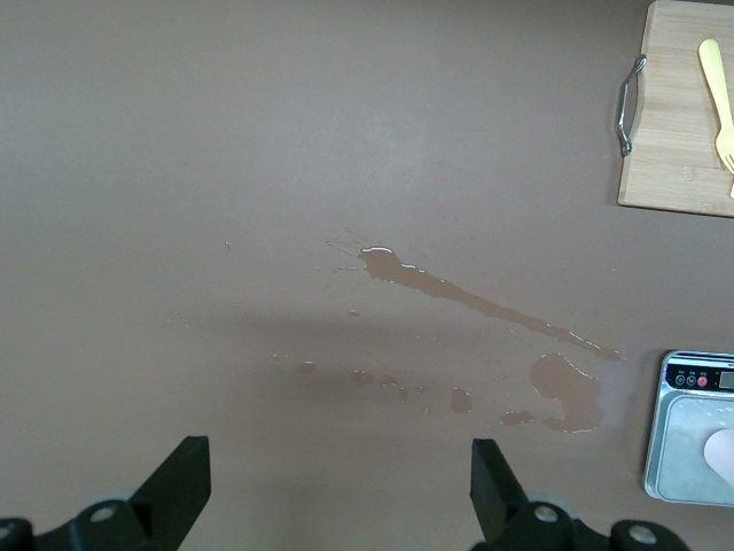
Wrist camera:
true distance the spot at pixel 187,323 to the spot at pixel 461,210 (m) = 0.379
estimated depth of the scale at pixel 688,432 (m) = 0.560
measured depth of the spill at pixel 481,300 (m) = 0.572
Euclidean the spill at pixel 481,300–the scale at pixel 688,432 (m) = 0.311
camera-to-board at pixel 677,161 distance (m) = 0.544
the spot at pixel 281,423 distance from lens (m) = 0.591
true distance the board at pixel 677,161 to the spot at pixel 116,241 (m) = 0.707
